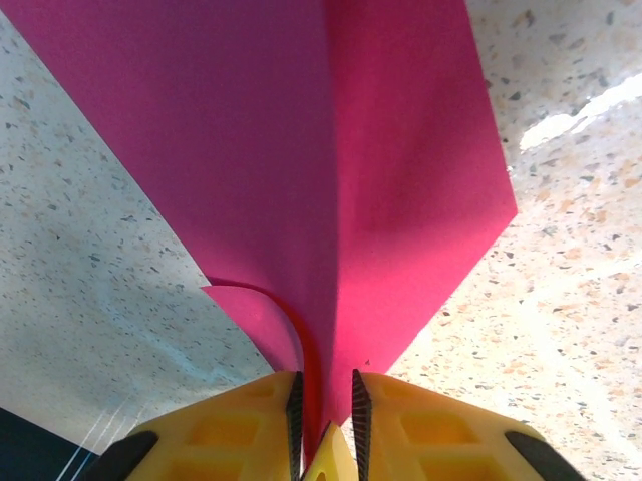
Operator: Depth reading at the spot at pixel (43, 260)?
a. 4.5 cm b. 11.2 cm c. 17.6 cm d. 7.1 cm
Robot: c
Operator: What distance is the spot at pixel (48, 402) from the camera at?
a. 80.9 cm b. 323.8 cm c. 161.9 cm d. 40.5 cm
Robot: d
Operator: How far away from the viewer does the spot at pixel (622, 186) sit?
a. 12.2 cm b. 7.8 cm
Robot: b
